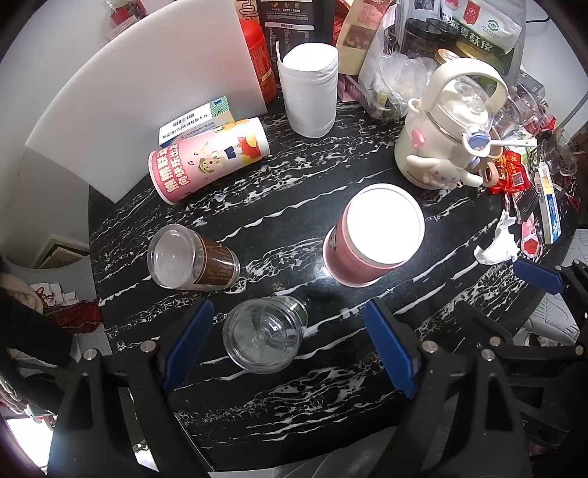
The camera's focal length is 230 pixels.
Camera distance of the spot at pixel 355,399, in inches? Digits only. 9.4
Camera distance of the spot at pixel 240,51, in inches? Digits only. 8.6
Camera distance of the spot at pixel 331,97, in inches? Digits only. 10.5
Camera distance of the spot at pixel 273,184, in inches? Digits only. 12.8
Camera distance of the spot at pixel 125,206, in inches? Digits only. 14.1
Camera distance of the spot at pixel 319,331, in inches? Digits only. 10.6
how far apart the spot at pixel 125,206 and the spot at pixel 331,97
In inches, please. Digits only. 16.4
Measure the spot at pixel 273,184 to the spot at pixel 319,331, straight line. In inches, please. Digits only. 8.5
